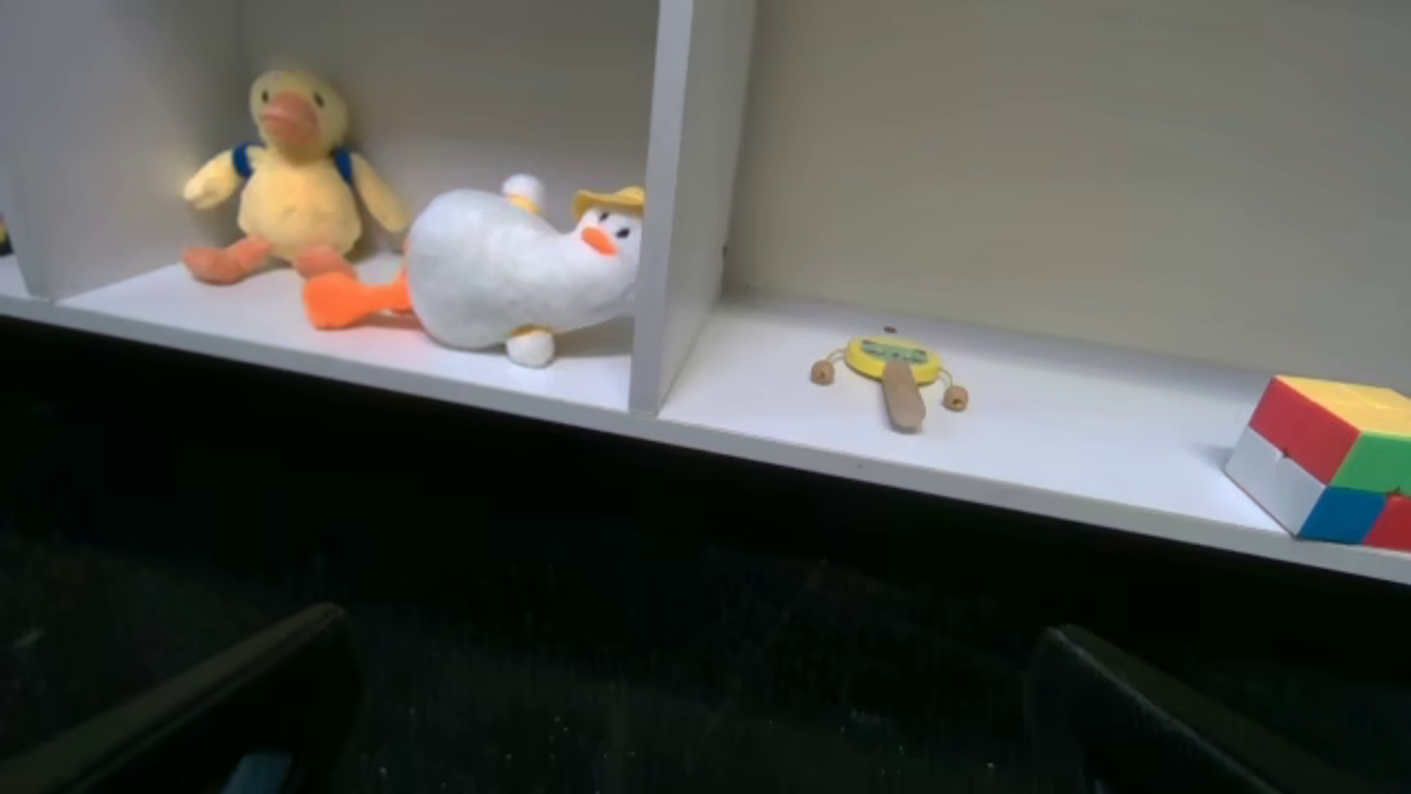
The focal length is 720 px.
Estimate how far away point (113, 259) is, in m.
0.382
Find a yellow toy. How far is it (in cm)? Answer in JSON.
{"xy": [300, 175], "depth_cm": 41.1}
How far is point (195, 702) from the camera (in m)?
0.069
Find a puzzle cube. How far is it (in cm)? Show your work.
Position in the image: (1319, 462)
Opposite edges: (1314, 539), (1333, 381)
Span in pixels = sqrt((1333 - 1314)^2 + (539 - 381)^2) = 159 px
Real span ≈ 6.8 cm
Depth = focal length * real span / span in pixels = 720 * 6.8 / 159 = 30.8 cm
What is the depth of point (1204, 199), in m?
0.422
